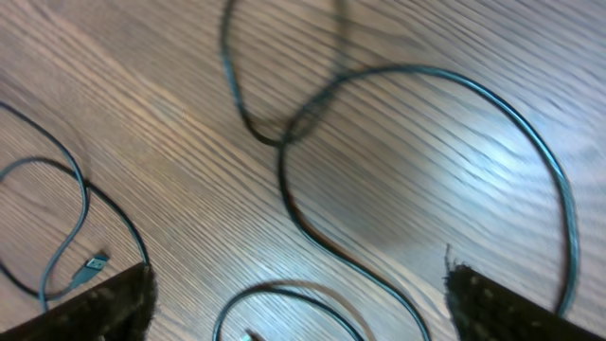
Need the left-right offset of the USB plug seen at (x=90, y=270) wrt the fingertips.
19.8 centimetres left
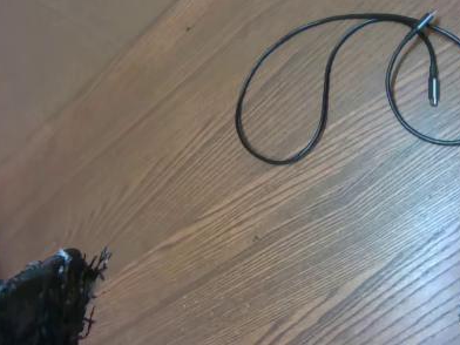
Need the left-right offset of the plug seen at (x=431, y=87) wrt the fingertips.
15.8 centimetres right
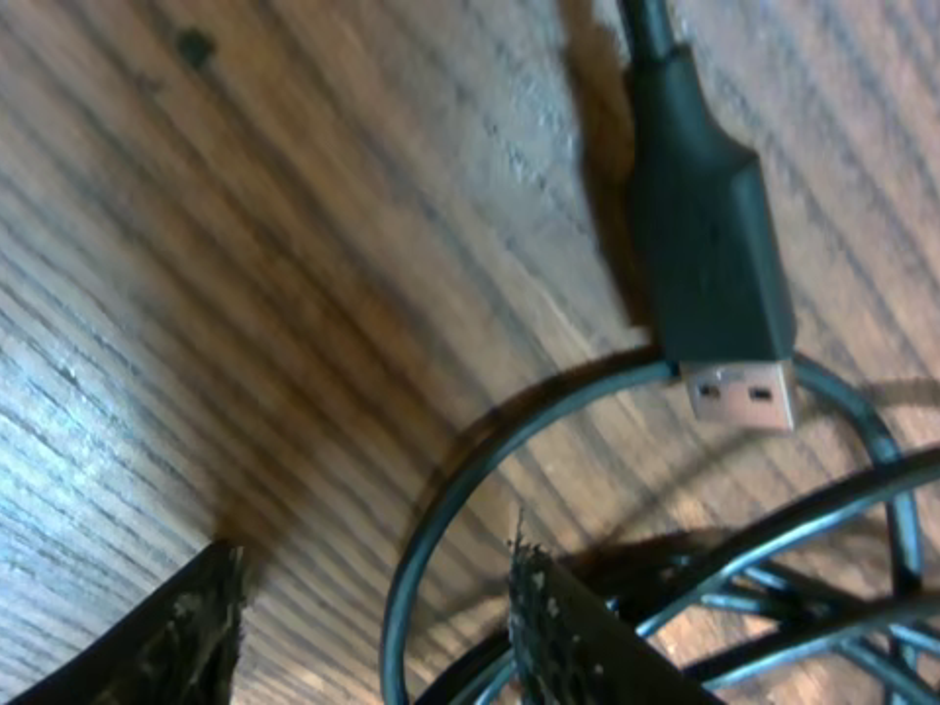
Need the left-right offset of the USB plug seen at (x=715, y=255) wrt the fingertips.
3.9 centimetres right
